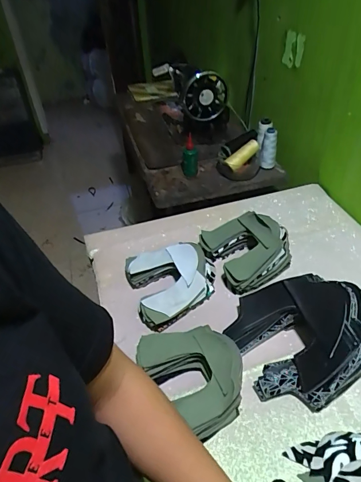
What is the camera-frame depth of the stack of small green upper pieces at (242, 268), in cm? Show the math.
Edges: (209, 259), (285, 227)
Actual span across the view ≈ 17.1 cm
Apparent span = √((285 − 209)² + (259 − 227)²) = 82 px
Focal length ≈ 360 px
Depth = focal length × actual span ÷ apparent span = 360 × 17.1 ÷ 82 = 75.1 cm
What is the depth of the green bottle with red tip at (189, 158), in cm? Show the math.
Edges: (189, 133), (189, 178)
Actual span across the view ≈ 13.0 cm
Apparent span = 178 − 133 = 45 px
Depth = focal length × actual span ÷ apparent span = 360 × 13.0 ÷ 45 = 104.0 cm
